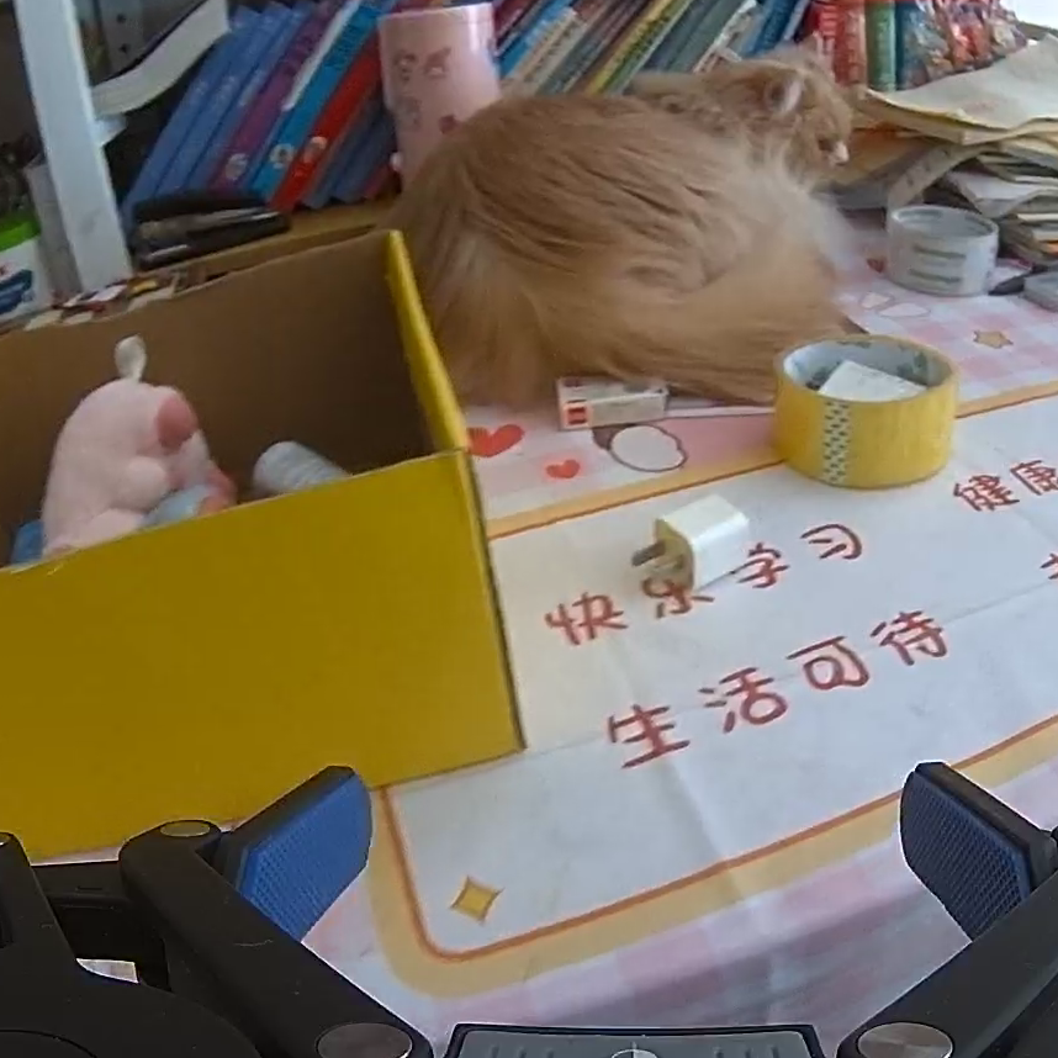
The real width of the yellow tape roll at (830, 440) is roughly 8.5 cm.
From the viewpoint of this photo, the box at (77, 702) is 22.4 cm away.
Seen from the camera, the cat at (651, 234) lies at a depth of 48.1 cm.
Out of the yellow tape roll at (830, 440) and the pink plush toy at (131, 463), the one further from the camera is the yellow tape roll.
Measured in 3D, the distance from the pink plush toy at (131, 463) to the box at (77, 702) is 14.3 cm.
